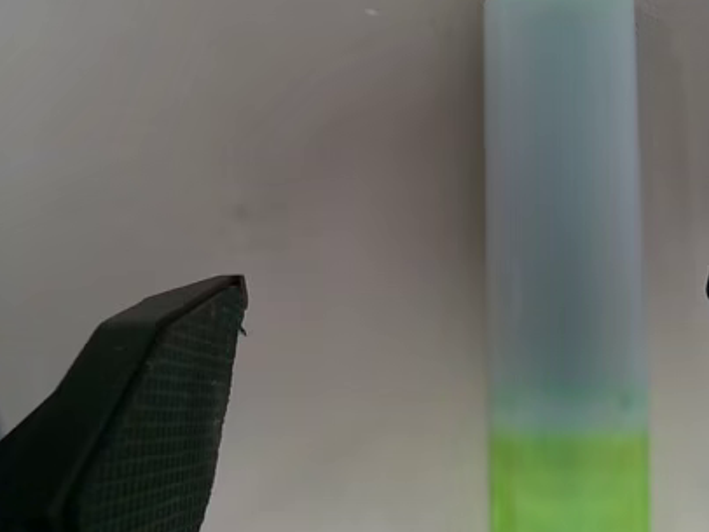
<question>Judging from the image, how far is the spot at <486, 330> from the highlighter at <564, 302>? I need it in millimetres. Just the number.</question>
<answer>18</answer>
<question>Determine whether the highlighter at <564, 302> is located at a distance greater than 40 millimeters from the camera. True or false?</question>
<answer>True.</answer>
<question>Is the spot at <509, 323> out past 52 millimeters from the camera? True or false?</question>
<answer>True.</answer>
<question>How far are the spot at <648, 274> and the spot at <615, 436> from each other? I need it in millimetres. Just the number.</question>
<answer>28</answer>
<question>Quick check: how far is the spot at <594, 161> from the spot at <509, 323>? I need it in millimetres. Just the number.</question>
<answer>28</answer>
